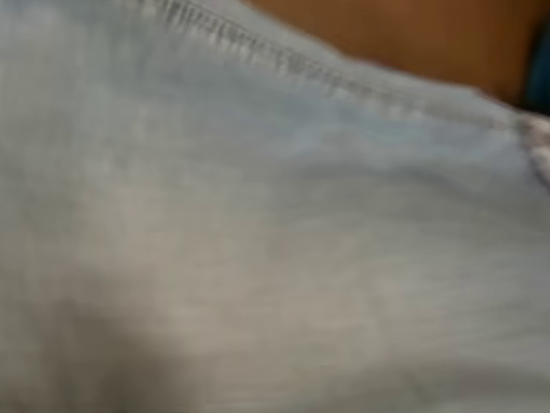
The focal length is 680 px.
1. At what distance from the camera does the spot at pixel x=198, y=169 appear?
0.267 metres
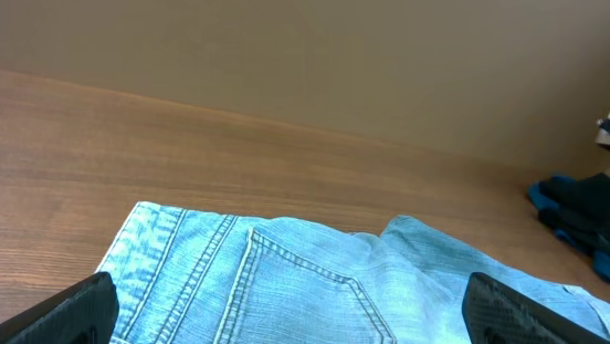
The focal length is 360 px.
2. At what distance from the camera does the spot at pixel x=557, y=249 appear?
0.558 metres
